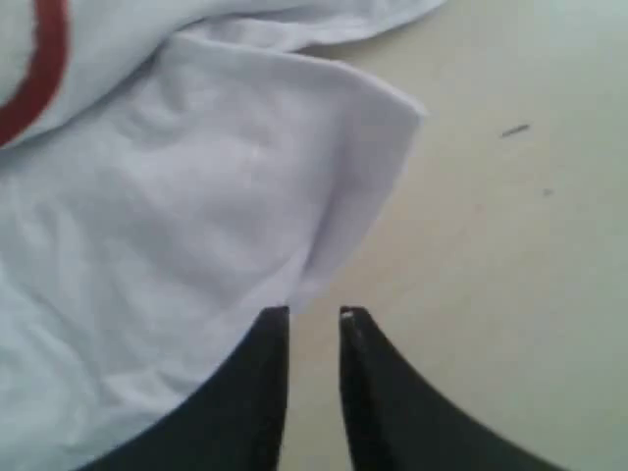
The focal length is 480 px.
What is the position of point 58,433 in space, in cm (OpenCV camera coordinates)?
(-9.9, 8.5, 19.0)

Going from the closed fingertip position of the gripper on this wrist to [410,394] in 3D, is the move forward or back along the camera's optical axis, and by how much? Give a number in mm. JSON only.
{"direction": "back", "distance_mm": 41}

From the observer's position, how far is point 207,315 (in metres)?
0.197

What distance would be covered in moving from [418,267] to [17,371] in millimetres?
164

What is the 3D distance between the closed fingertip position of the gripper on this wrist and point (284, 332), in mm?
21

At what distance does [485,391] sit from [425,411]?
15.7 cm

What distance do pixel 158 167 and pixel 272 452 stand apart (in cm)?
13.3

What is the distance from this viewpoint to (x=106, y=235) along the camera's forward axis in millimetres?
191

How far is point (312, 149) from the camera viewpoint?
0.200 metres

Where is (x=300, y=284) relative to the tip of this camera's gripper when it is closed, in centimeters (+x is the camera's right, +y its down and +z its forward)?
(-0.6, -0.3, 8.1)

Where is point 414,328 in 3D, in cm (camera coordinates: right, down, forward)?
(4.4, 4.9, 20.7)

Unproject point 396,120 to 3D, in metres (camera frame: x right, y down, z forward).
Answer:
(0.036, -0.039, 0.203)

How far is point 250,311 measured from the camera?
0.199 metres

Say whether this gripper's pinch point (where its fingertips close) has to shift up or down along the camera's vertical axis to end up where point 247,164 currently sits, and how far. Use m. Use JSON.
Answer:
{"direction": "up", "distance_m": 0.052}

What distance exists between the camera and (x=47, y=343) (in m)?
0.188

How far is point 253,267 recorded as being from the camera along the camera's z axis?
0.198 m

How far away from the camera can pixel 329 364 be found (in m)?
0.203

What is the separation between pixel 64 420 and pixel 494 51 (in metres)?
0.231

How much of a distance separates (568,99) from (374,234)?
0.104 meters

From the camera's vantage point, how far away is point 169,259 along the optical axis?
195mm

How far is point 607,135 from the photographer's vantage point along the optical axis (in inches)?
8.47

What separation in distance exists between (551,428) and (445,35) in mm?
178
